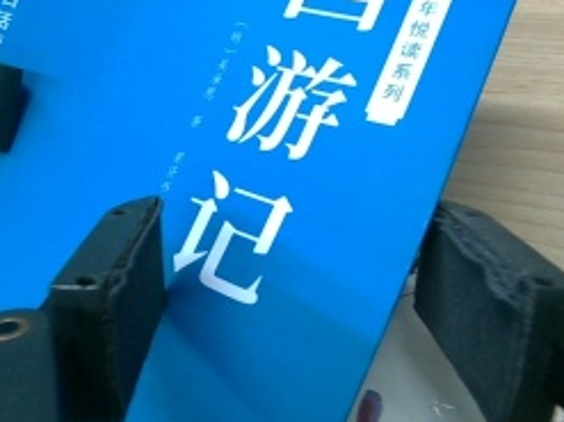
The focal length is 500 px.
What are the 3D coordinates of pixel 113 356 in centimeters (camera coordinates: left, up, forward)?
(2.4, -2.1, 6.9)

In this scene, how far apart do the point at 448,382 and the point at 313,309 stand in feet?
0.145

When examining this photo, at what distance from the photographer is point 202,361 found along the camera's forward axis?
9.5 centimetres

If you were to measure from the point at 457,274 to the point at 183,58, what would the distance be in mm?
79

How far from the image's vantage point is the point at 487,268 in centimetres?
7.6

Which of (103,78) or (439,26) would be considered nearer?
(439,26)

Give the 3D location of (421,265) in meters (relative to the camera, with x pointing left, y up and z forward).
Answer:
(-0.026, -0.010, 0.097)

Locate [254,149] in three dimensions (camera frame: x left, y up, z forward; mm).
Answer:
(6, 13, 106)

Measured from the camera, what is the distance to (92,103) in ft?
0.425

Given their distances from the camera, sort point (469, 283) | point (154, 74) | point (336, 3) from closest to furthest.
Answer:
point (469, 283)
point (336, 3)
point (154, 74)

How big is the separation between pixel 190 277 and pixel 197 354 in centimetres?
1.5

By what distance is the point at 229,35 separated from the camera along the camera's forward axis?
0.389 ft

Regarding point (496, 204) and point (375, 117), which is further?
point (496, 204)

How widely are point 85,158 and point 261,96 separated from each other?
5.2 centimetres

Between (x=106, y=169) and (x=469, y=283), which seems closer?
(x=469, y=283)

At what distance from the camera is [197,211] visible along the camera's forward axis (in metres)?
0.106

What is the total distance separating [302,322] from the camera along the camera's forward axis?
9.0 centimetres

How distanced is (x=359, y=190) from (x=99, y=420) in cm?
5.8

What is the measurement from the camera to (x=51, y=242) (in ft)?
0.408

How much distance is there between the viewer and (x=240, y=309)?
0.095 m

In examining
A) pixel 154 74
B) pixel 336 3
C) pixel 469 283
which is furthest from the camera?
pixel 154 74

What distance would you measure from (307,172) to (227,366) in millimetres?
40

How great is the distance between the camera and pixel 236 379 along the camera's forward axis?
0.092 metres
